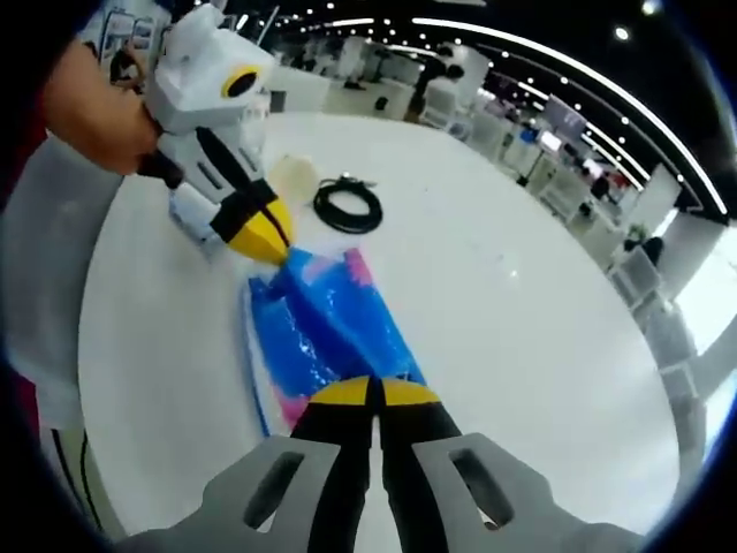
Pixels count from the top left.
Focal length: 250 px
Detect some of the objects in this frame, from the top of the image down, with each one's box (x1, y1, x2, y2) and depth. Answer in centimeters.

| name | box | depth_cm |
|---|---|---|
| white office chair | [419, 83, 457, 131] | 239.2 |
| white office chair | [466, 112, 512, 162] | 259.7 |
| computer monitor | [539, 131, 563, 153] | 214.2 |
| beige tape roll | [268, 154, 319, 209] | 29.1 |
| black coiled cable | [313, 177, 383, 234] | 31.3 |
| white office chair | [538, 179, 588, 226] | 209.1 |

